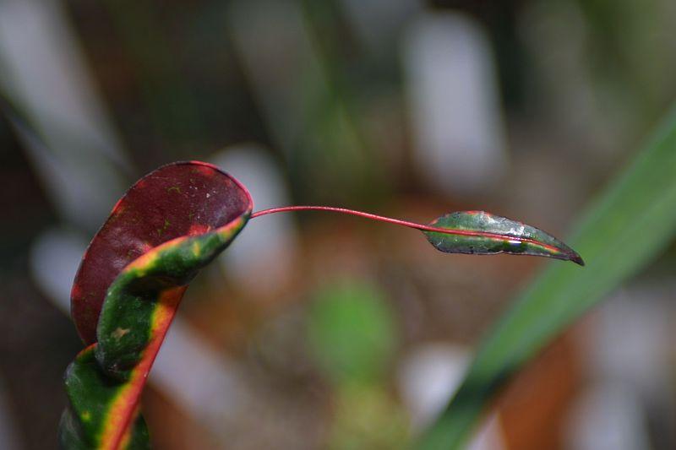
Depth-wise, the surface at <661, 228> or the curled leaf located at <496, 236>: which comes first? Tell me briefly.
Answer:
The curled leaf located at <496, 236>.
Seen from the camera, which is farther off, the surface at <648, 203> or the surface at <122, 299>? Tell me briefly.
Answer:
The more distant is the surface at <648, 203>.
depth of the surface at <176, 229>
I need it in cm. Roughly is fine. Tell me briefly.
Answer:
About 23 centimetres from the camera.
Between the curled leaf located at <496, 236> and the surface at <176, 229>, what's the distance? I need it in cm. Roughly is fine. Tell me briefly.
Answer:
That's roughly 7 centimetres.
Please compute the straight-line distance between the surface at <661, 228> and the surface at <648, 203>. I need it in cm. Roughly is fine. Tell me briefly.
Answer:
1 centimetre
